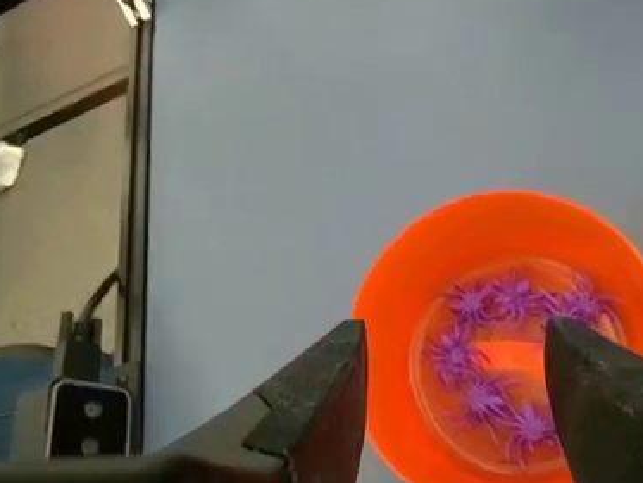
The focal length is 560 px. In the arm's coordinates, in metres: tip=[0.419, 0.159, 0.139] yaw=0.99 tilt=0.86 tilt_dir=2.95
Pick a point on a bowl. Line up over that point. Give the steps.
Bowl: at (392, 319)
Spot straight below the gripper: (564, 434)
Offset right in the picture ≈ -0.064 m
Offset up in the picture ≈ 0.048 m
Picture right, in the arm's axes = (cos(yaw), sin(yaw)) = (cos(0.99), sin(0.99)) = (0.549, 0.836)
Picture up, in the arm's axes = (-sin(yaw), cos(yaw)) = (-0.836, 0.549)
Move = offset right × picture right + offset up × picture up = -0.064 × (0.549, 0.836) + 0.048 × (-0.836, 0.549) = (-0.075, -0.027) m
New position = tip + move = (0.419, 0.159) + (-0.075, -0.027) = (0.344, 0.132) m
Distance to move = √((-0.075)² + (-0.027)²) = 0.080 m
Already lined up (within 0.02 m)? 0.080 ≥ 0.02, so no
